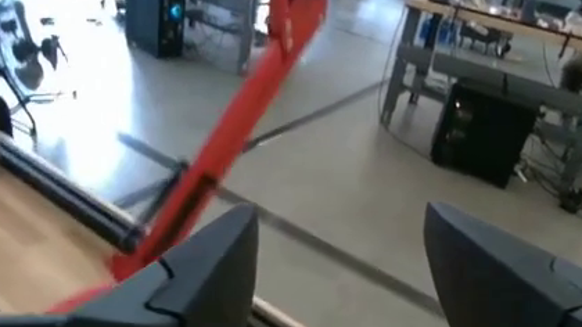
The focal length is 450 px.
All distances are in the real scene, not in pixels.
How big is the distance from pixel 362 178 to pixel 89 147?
1353 millimetres

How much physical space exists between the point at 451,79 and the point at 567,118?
2.196 ft

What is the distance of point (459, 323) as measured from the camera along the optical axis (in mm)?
89

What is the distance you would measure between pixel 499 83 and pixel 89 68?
258.3cm

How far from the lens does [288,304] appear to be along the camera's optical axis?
1533 mm

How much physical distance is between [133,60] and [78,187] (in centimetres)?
308.9

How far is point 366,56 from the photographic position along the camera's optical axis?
14.116 ft

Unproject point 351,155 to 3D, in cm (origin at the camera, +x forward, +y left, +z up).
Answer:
(252.7, -34.2, 4.5)

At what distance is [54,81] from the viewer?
2512mm

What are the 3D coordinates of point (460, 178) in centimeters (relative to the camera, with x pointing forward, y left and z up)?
(248.6, -95.3, -8.0)

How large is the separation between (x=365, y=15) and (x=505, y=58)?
2.02 meters

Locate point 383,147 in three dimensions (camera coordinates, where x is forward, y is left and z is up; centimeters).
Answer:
(267.4, -55.4, 9.7)

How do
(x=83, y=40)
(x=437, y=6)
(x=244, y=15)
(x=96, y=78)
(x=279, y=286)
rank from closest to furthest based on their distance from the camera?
(x=279, y=286) < (x=437, y=6) < (x=96, y=78) < (x=244, y=15) < (x=83, y=40)

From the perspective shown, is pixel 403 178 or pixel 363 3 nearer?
pixel 403 178

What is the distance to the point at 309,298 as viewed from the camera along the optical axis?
5.154 ft

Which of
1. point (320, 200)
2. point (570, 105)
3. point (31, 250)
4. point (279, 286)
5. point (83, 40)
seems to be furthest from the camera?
point (83, 40)

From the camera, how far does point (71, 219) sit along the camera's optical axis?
1.514 feet

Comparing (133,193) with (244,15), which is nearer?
(133,193)

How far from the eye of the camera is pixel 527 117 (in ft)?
7.33

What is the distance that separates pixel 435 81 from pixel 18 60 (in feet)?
7.98

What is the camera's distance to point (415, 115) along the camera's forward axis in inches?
124.93

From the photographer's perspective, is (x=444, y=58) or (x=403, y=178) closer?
(x=403, y=178)

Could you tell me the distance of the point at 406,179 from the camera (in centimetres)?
238.3
